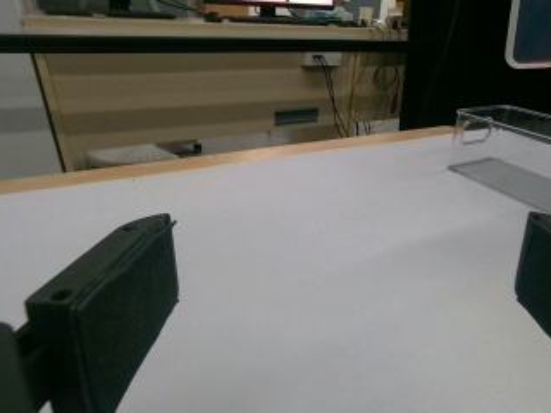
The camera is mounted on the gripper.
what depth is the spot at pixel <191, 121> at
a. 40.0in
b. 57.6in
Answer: b
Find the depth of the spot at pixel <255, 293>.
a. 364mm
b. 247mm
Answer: b
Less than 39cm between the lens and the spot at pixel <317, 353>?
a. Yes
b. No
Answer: a
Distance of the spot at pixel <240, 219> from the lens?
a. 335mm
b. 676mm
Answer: a
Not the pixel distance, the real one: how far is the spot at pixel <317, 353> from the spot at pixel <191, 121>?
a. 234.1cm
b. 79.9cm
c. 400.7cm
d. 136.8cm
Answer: d
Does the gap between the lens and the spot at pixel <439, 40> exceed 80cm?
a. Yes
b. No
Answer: a
